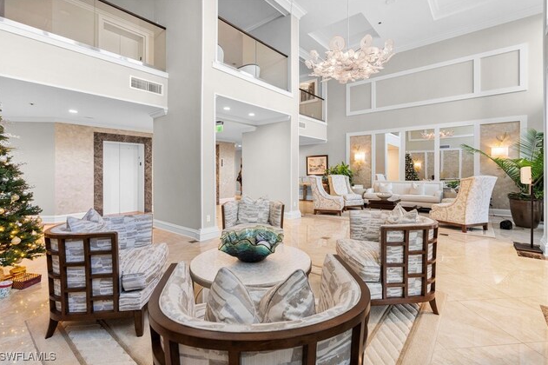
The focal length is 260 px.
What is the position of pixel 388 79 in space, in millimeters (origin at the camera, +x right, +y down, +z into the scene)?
(3770, -3392, 8582)

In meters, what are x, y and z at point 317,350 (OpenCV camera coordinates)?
(0.12, 0.48, 0.75)

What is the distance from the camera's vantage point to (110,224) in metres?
2.48

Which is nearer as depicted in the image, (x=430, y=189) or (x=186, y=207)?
(x=186, y=207)

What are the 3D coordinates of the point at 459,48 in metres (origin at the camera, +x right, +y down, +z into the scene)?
(5.30, -3.83, 7.44)

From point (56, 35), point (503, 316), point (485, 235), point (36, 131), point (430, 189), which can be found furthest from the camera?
point (430, 189)

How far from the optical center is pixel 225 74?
4.89 meters

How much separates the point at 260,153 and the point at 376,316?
18.1ft

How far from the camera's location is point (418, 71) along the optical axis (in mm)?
8084

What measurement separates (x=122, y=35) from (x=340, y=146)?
24.2ft

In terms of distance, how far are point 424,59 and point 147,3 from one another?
25.8ft

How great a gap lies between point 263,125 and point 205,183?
3091 millimetres

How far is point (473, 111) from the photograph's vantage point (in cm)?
723

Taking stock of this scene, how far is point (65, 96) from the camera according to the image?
4171 millimetres

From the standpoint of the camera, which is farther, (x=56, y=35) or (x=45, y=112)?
(x=45, y=112)

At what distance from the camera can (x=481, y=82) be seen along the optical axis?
7093 mm

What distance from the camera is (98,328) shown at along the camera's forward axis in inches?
77.2

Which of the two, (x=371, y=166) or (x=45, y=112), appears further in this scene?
(x=371, y=166)

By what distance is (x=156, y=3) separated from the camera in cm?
557

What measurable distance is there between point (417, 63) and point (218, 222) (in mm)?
7695

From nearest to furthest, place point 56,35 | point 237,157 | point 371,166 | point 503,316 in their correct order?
point 503,316 < point 56,35 < point 371,166 < point 237,157

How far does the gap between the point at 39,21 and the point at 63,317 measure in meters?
4.01

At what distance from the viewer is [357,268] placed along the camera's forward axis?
2.13 metres
